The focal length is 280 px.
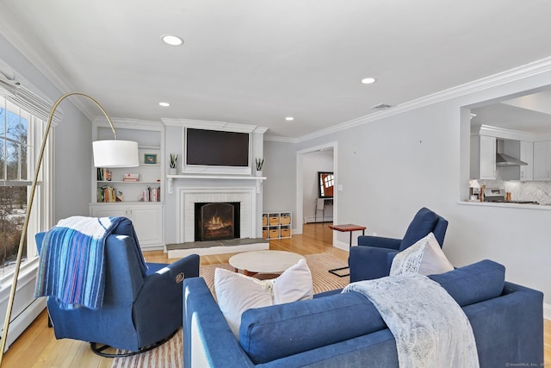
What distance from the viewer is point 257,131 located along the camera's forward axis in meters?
5.64

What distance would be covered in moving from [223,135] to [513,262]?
453 cm

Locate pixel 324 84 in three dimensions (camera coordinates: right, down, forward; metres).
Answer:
(0.55, -1.13, 3.20)

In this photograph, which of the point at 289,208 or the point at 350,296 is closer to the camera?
the point at 350,296

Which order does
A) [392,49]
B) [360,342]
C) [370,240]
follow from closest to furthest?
[360,342]
[392,49]
[370,240]

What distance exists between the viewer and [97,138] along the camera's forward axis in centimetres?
492

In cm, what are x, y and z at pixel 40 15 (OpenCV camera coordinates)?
(-159, -114, 192)

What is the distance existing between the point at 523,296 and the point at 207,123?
15.8ft

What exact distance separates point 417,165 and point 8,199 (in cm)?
440

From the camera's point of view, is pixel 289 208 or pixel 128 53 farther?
pixel 289 208

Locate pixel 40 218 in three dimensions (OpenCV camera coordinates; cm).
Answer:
(-233, 34, 280)

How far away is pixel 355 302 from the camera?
1.05m

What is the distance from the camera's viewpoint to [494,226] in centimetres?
300

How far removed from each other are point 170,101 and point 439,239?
11.9 ft

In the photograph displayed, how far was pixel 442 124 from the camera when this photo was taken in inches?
139

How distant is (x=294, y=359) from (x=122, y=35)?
8.00 feet

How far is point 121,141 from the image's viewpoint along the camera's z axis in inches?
89.0

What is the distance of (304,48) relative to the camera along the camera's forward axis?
7.77 feet

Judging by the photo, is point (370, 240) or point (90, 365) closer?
point (90, 365)

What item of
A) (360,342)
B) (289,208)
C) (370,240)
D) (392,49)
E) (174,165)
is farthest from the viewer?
(289,208)

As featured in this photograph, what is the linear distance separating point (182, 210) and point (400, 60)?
4.13m

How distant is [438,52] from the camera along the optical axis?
7.93ft

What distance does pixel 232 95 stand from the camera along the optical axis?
362cm
